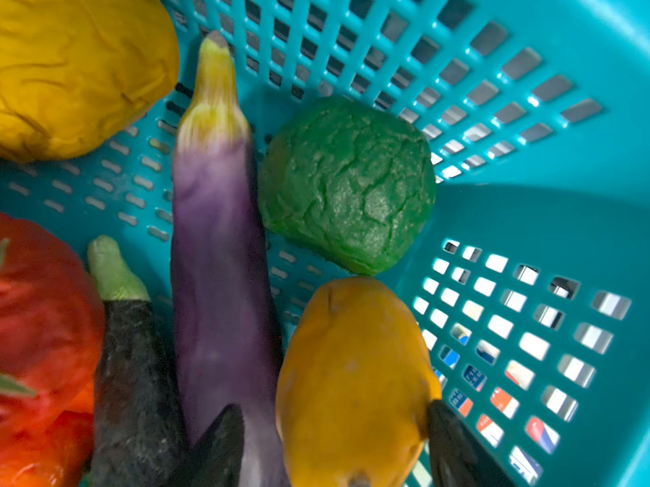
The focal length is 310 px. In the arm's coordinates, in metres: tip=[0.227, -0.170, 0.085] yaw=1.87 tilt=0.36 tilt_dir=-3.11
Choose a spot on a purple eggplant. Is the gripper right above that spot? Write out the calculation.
Purple eggplant: pixel (226, 329)
Spot straight below the gripper: (326, 418)
Gap right in the picture ≈ -0.034 m
Gap up in the picture ≈ 0.020 m
Picture right, in the arm's axes = (cos(yaw), sin(yaw)) = (cos(1.87), sin(1.87)) = (-0.295, 0.956)
Picture up, in the arm's axes = (-sin(yaw), cos(yaw)) = (-0.956, -0.295)
Move = gap right × picture right + gap up × picture up = -0.034 × (-0.295, 0.956) + 0.020 × (-0.956, -0.295) = (-0.009, -0.038) m
New position = tip + move = (0.227, -0.170) + (-0.009, -0.038) = (0.218, -0.208) m
Distance to move = √((-0.009)² + (-0.038)²) = 0.039 m
Lined up (within 0.02 m)? 0.039 ≥ 0.02, so no
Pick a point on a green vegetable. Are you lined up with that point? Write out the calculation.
Green vegetable: pixel (347, 186)
Spot straight below the gripper: (326, 418)
Gap right in the picture ≈ 0.008 m
Gap up in the picture ≈ 0.067 m
Picture right, in the arm's axes = (cos(yaw), sin(yaw)) = (cos(1.87), sin(1.87)) = (-0.295, 0.956)
Picture up, in the arm's axes = (-sin(yaw), cos(yaw)) = (-0.956, -0.295)
Move = gap right × picture right + gap up × picture up = 0.008 × (-0.295, 0.956) + 0.067 × (-0.956, -0.295) = (-0.066, -0.012) m
New position = tip + move = (0.227, -0.170) + (-0.066, -0.012) = (0.161, -0.182) m
Distance to move = √((-0.066)² + (-0.012)²) = 0.067 m
Lined up (within 0.02 m)? 0.067 ≥ 0.02, so no
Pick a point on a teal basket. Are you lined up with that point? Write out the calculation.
Teal basket: pixel (574, 280)
Spot straight below the gripper: (326, 418)
Gap right in the picture ≈ 0.084 m
Gap up in the picture ≈ 0.037 m
Picture right, in the arm's axes = (cos(yaw), sin(yaw)) = (cos(1.87), sin(1.87)) = (-0.295, 0.956)
Picture up, in the arm's axes = (-sin(yaw), cos(yaw)) = (-0.956, -0.295)
Move = gap right × picture right + gap up × picture up = 0.084 × (-0.295, 0.956) + 0.037 × (-0.956, -0.295) = (-0.060, 0.069) m
New position = tip + move = (0.227, -0.170) + (-0.060, 0.069) = (0.167, -0.101) m
Distance to move = √((-0.060)² + 0.069²) = 0.091 m
Lined up (within 0.02 m)? 0.091 ≥ 0.02, so no
